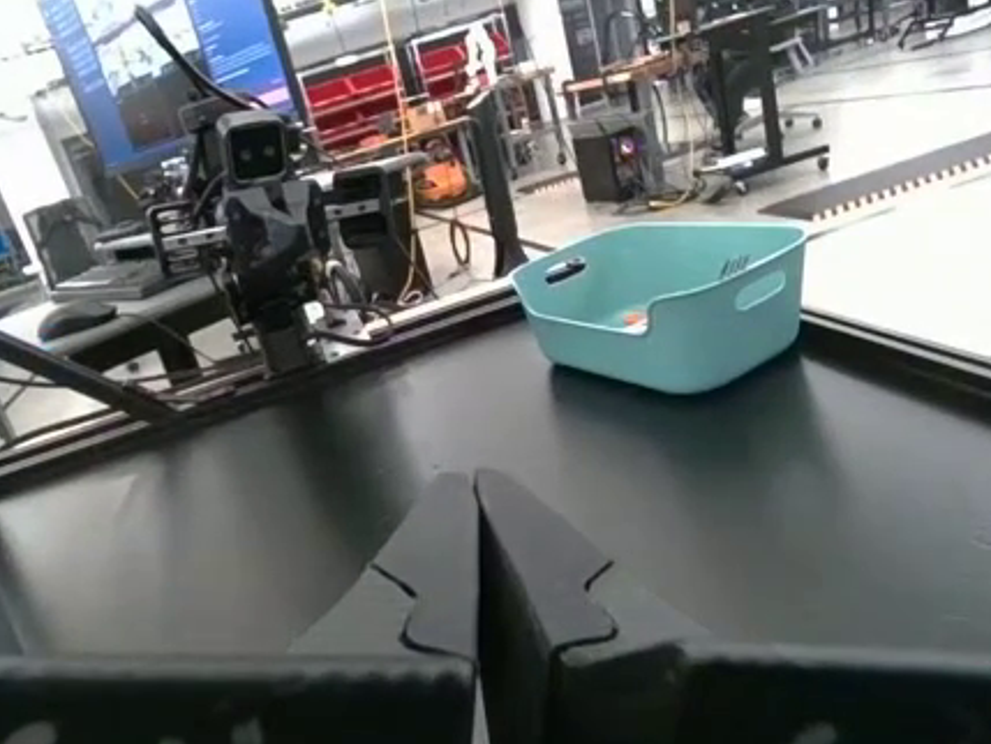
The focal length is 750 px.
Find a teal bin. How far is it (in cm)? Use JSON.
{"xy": [664, 301], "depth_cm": 48.0}
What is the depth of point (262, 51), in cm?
140.5
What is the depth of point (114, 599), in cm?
48.1
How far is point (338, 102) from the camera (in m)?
3.97
